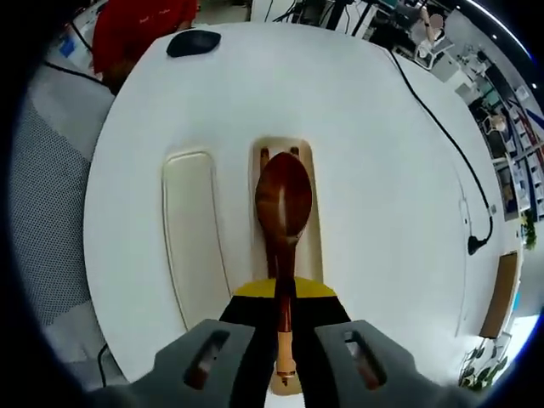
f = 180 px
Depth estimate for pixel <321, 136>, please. Roughly 18.0 cm from the viewpoint.
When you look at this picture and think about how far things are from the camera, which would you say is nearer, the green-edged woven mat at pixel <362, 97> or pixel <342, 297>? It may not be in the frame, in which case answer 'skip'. skip
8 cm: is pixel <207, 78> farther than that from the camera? Yes.
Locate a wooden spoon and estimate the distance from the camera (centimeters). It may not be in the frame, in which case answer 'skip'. <283, 204>, 12.1 cm
